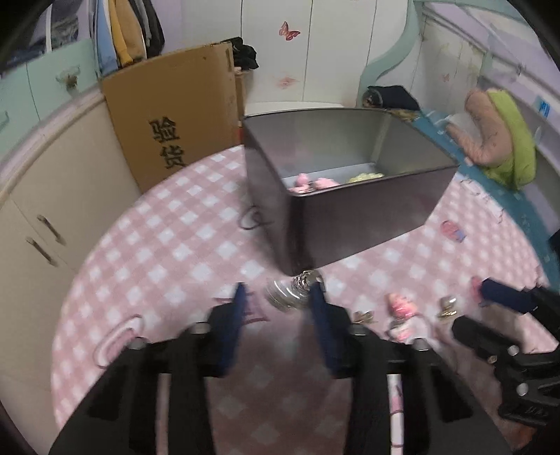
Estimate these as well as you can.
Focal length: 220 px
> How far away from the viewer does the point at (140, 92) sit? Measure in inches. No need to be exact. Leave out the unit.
19
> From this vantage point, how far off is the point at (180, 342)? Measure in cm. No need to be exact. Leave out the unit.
6
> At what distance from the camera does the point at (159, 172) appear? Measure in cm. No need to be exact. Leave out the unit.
76
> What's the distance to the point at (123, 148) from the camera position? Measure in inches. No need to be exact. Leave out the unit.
25
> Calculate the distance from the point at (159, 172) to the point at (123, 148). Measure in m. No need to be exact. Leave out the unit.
0.20
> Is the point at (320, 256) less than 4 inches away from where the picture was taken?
no
